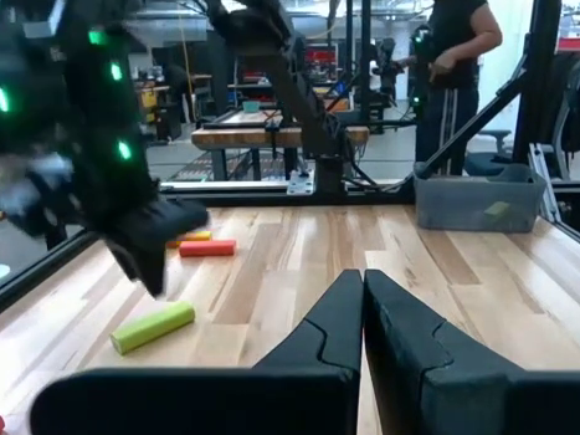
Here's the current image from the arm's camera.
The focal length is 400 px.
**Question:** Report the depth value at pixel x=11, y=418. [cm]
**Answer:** approximately 31.8 centimetres

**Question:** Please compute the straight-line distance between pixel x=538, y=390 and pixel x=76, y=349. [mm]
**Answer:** approximately 434 millimetres

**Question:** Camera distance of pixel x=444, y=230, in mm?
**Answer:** approximately 607 millimetres

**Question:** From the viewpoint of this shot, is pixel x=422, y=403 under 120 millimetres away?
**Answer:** yes

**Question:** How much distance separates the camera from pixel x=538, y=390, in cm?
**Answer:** approximately 3.3 centimetres

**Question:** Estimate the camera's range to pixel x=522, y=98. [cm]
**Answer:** approximately 65.9 centimetres

